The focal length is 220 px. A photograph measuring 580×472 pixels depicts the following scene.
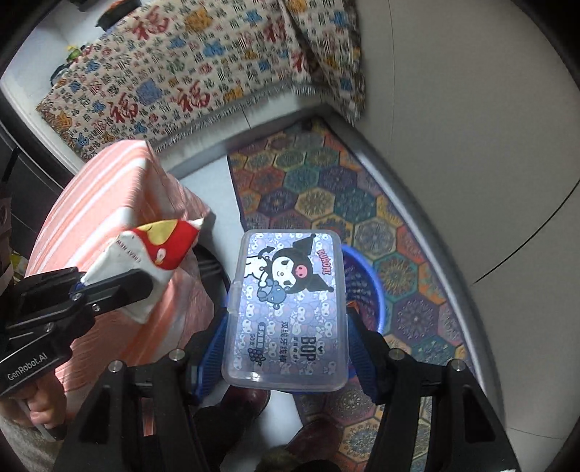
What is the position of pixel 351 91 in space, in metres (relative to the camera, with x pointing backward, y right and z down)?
(-0.491, 0.184, -0.437)

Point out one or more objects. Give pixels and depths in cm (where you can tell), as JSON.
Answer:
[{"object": "printed fabric", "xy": [181, 73], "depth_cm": 51.1}, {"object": "blue basket", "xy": [366, 280]}, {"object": "patterned hexagon rug", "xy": [326, 192], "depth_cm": 69.9}, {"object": "wrapper", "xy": [152, 254]}, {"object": "clear flat plastic box", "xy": [286, 309]}]

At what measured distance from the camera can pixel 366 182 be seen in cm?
67.5

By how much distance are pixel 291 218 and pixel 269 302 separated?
1.969ft

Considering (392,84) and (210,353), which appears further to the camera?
(392,84)

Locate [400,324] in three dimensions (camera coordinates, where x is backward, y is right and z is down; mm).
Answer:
(-486, 287, 192)

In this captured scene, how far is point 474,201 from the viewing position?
299 millimetres

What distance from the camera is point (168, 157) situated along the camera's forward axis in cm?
79.7

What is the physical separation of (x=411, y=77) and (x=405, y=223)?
0.409 metres

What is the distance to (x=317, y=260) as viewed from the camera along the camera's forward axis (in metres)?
0.119

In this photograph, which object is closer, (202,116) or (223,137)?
(202,116)

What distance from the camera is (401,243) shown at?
1.855ft

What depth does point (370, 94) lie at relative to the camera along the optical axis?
461 millimetres

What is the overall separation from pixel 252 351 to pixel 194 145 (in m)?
0.932

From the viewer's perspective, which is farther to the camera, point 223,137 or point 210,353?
point 223,137

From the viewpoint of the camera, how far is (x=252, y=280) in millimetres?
114

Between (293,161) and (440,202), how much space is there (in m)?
0.549

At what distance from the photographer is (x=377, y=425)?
0.376 meters
